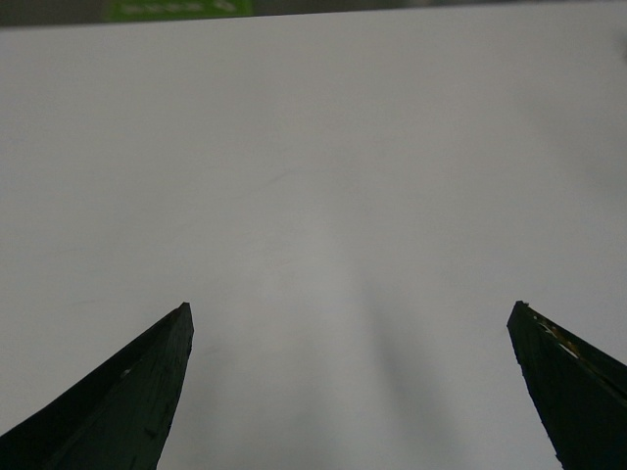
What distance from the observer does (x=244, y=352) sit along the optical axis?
25.1cm

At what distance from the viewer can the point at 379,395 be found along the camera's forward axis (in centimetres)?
22.1

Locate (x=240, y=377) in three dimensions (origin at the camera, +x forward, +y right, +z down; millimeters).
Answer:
(241, -45, 84)

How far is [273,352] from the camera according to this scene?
9.74 inches

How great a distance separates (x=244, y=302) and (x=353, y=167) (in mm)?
151

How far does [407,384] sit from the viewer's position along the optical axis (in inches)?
8.75

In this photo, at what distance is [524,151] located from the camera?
32.5 cm

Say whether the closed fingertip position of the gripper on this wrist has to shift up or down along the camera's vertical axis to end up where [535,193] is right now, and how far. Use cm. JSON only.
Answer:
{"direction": "up", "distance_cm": 5.8}

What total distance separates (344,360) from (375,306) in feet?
0.136

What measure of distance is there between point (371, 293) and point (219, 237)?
129mm

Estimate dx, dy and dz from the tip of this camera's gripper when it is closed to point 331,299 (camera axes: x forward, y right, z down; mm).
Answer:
(163, 3, 18)

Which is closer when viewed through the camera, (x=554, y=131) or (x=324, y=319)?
(x=324, y=319)

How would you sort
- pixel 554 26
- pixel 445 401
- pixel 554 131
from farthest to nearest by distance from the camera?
pixel 554 26 > pixel 554 131 > pixel 445 401

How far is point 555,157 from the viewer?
315 mm

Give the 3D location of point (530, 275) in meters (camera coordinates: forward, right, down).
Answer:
(0.253, 0.141, 0.023)

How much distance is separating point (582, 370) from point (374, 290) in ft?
0.624

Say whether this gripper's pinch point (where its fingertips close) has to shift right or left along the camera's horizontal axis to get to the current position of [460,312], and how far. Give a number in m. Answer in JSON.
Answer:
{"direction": "right", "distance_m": 0.083}

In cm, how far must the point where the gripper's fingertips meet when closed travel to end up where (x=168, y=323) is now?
4.4

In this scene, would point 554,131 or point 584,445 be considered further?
point 554,131

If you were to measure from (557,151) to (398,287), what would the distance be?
0.616 ft

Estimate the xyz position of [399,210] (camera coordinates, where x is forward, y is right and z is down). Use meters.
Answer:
(0.305, 0.067, -0.024)

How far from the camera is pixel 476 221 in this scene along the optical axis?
0.287 m

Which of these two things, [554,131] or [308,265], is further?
[554,131]

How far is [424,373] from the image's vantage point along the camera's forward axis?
0.224m

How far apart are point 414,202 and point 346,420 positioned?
6.72 inches

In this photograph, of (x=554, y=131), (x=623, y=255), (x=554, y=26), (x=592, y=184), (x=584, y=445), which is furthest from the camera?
(x=554, y=26)

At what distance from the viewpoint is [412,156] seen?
34.1 centimetres
